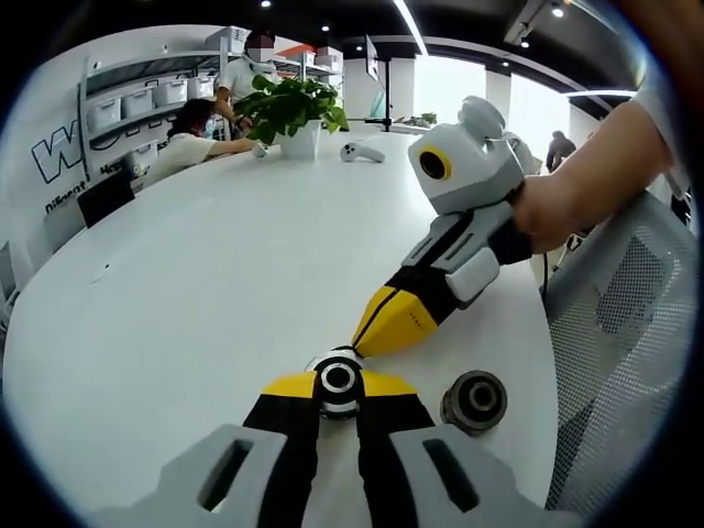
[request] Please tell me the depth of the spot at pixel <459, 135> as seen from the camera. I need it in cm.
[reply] 12.1 cm.
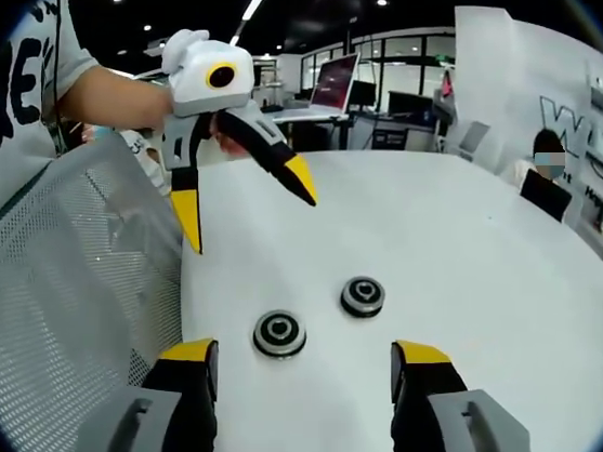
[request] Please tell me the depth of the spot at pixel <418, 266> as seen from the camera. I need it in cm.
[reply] 26.4 cm.
